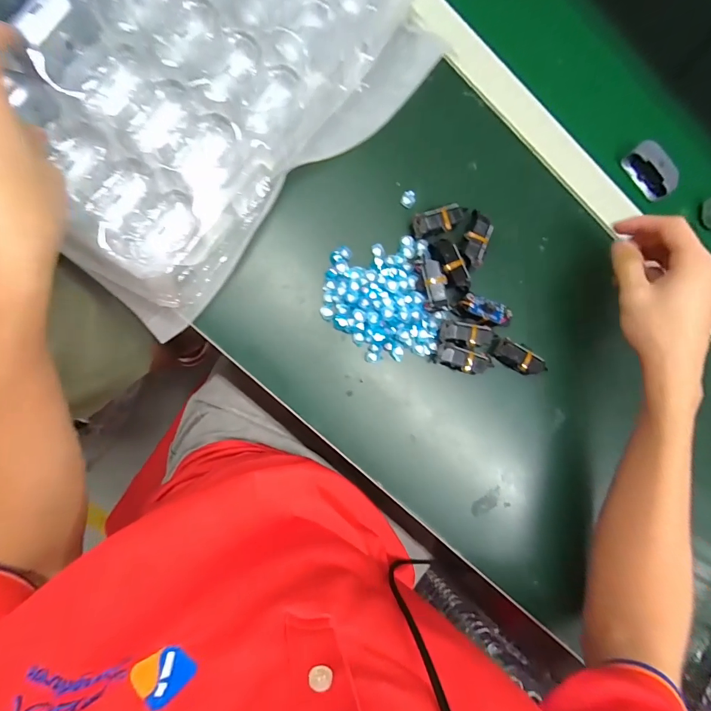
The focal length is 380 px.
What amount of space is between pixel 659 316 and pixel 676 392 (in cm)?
6.0

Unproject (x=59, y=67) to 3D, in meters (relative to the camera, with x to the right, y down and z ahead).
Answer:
(-0.209, -0.204, 0.270)

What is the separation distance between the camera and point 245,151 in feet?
0.987

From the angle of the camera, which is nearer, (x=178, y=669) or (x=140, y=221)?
(x=178, y=669)

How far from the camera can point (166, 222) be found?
293 millimetres

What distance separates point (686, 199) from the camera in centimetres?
42.8

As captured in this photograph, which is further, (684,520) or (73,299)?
(73,299)

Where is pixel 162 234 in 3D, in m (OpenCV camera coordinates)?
(-0.147, -0.092, 0.291)

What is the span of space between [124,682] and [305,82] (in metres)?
0.397

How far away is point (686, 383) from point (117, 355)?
2.079 ft

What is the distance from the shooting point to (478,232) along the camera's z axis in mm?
350

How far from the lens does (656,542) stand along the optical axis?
30.9 centimetres

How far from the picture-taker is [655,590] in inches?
12.02

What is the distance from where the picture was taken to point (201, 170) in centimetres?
29.6

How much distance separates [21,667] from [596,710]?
329 mm

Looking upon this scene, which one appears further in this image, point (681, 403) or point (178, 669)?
point (681, 403)

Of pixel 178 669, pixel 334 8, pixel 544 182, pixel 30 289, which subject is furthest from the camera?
pixel 544 182

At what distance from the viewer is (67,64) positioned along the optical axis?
273mm

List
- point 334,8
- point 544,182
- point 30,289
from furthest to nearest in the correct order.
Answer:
point 544,182, point 334,8, point 30,289

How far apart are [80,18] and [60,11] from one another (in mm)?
12

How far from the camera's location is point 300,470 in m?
0.417

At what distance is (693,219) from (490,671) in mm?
499

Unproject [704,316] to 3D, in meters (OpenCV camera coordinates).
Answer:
(0.269, -0.030, 0.295)
